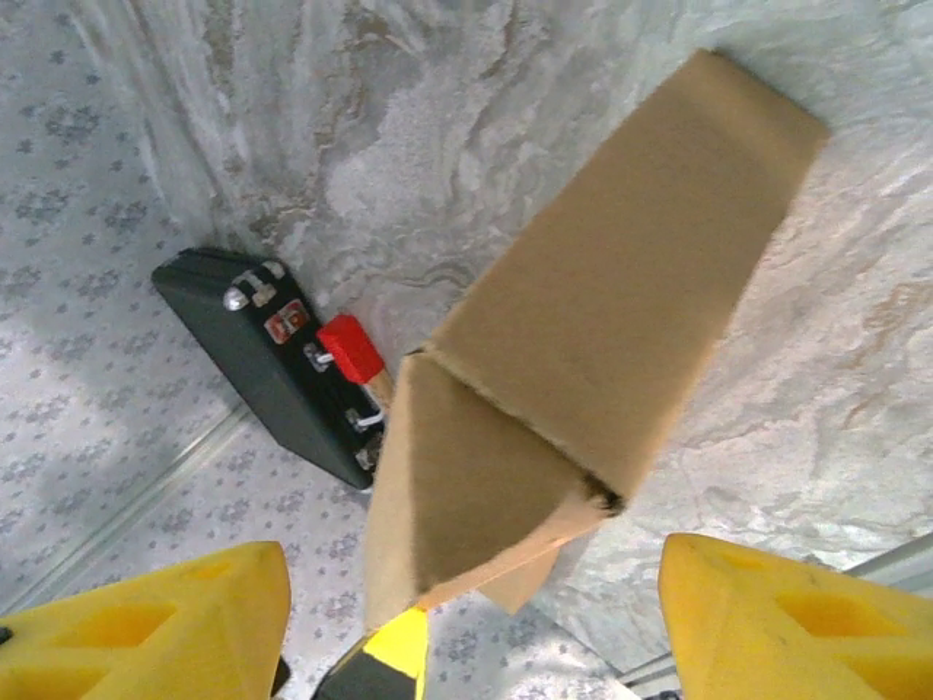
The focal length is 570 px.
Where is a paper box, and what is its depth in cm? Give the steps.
Location: (535, 407)
Endpoints: (485, 274), (664, 438)
Size in the image = √((664 - 485)² + (438 - 274)²) = 243 px
Actual size ≈ 5.2 cm
Distance = focal length · actual size / size in the image = 570 · 5.2 / 243 = 12.2 cm
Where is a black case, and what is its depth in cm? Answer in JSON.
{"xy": [238, 302], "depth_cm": 50.8}
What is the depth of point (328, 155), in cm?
37.9
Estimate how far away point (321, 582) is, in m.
0.842
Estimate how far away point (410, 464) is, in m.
0.112
